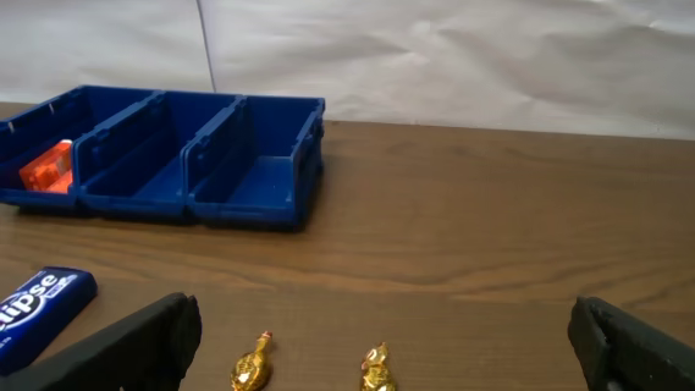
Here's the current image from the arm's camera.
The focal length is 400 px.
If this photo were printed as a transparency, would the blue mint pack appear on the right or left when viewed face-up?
left
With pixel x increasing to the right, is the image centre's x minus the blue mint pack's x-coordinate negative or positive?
positive
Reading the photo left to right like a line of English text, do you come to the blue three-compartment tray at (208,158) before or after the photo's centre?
before
